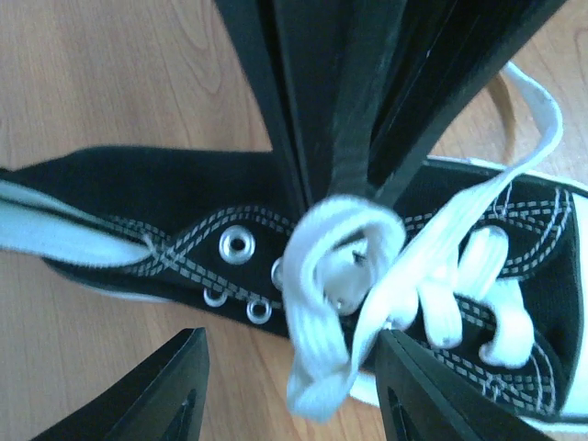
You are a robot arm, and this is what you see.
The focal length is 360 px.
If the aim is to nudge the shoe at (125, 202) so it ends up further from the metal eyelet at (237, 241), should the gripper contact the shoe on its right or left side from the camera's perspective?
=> Right
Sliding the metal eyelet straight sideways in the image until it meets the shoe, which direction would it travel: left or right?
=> Left
